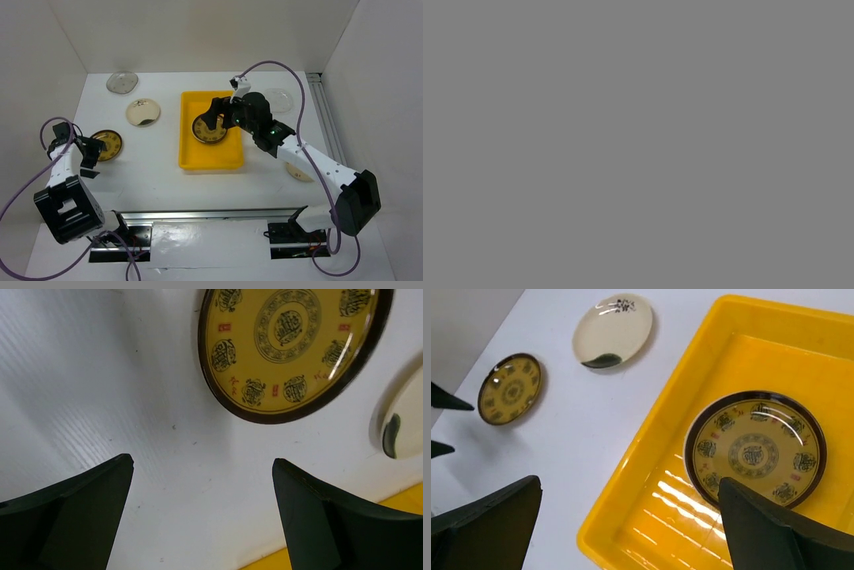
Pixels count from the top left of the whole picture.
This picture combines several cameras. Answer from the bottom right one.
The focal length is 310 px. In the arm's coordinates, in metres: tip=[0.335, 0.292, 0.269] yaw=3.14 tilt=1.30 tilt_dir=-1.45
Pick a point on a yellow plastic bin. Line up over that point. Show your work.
Yellow plastic bin: at (681, 532)
Spot straight below the gripper: (722, 536)
Error right in the picture ≈ -0.049 m
Error up in the picture ≈ 0.008 m
Picture right, in the arm's axes = (cos(yaw), sin(yaw)) = (cos(3.14), sin(3.14)) = (-1.000, 0.002)
Picture up, in the arm's axes = (-sin(yaw), cos(yaw)) = (-0.002, -1.000)
Move = error right × picture right + error up × picture up = -0.049 × (-1.000, 0.002) + 0.008 × (-0.002, -1.000) = (0.049, -0.008) m
New position = tip + move = (0.335, 0.292) + (0.049, -0.008) = (0.384, 0.284) m
Distance to move = √(0.049² + (-0.008)²) = 0.050 m
Lined up before moving (within 0.02 m)? 0.050 ≥ 0.02, so no
